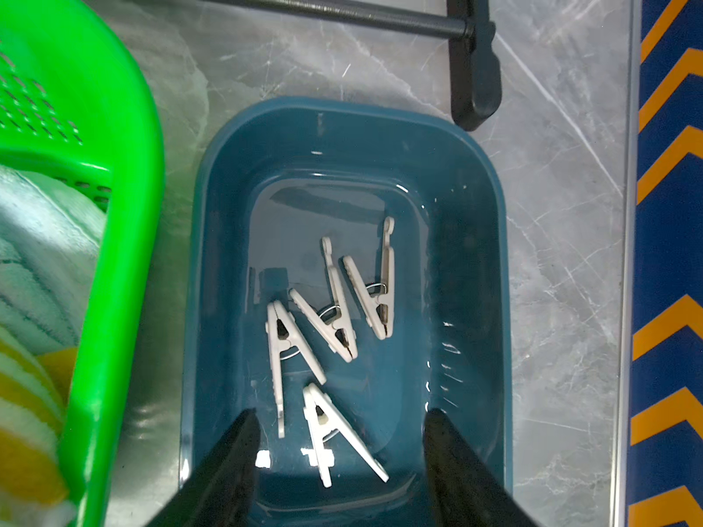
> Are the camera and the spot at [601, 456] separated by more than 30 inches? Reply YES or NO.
NO
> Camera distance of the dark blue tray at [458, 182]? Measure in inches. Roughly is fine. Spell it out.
Eight inches
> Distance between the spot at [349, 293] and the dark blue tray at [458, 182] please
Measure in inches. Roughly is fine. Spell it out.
Four inches
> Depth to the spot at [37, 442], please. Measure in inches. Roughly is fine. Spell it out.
Four inches
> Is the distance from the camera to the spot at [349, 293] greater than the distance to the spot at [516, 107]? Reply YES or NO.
NO
